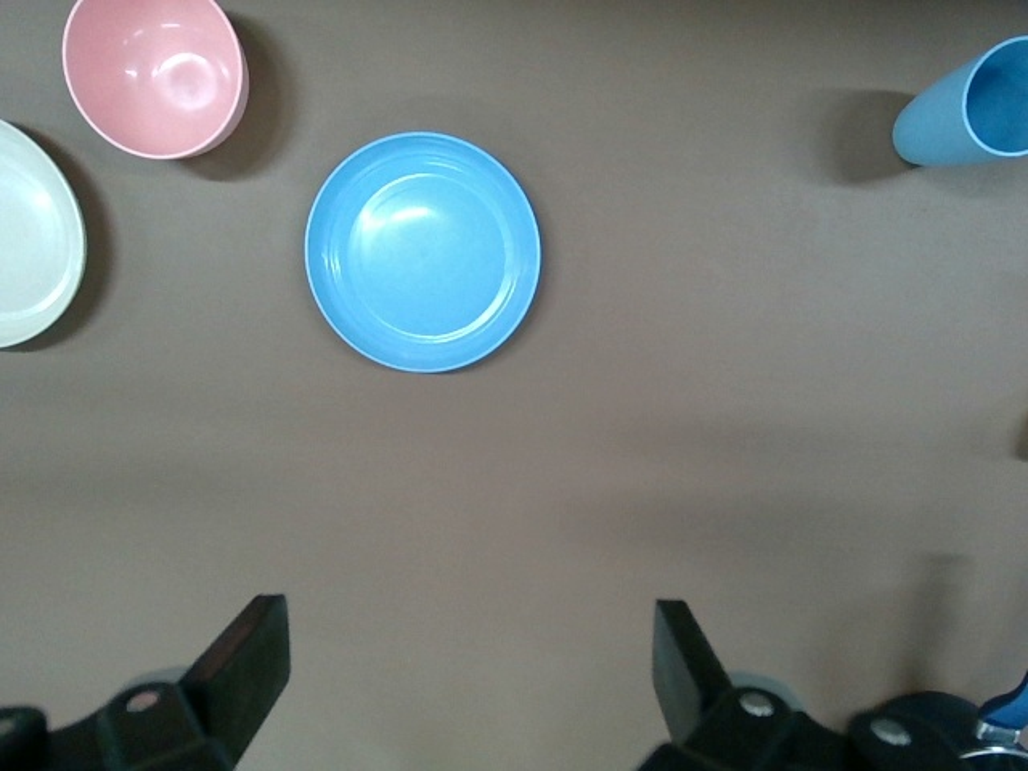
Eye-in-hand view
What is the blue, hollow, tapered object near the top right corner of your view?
A blue cup
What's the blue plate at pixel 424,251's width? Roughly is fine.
201 mm
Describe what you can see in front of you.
A plain greyish-brown surface holds a pink bowl, a pale plate, a blue plate and a blue cup. The bowl and pale plate are on the left, the blue plate is near the upper middle, and the cup is at the upper right. Your two dark gripper fingers are visible at the bottom, open and with nothing between them.
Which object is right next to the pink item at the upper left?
A pale, whitish plate is next to the pink bowl.
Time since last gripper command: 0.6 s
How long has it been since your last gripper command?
0.6 s
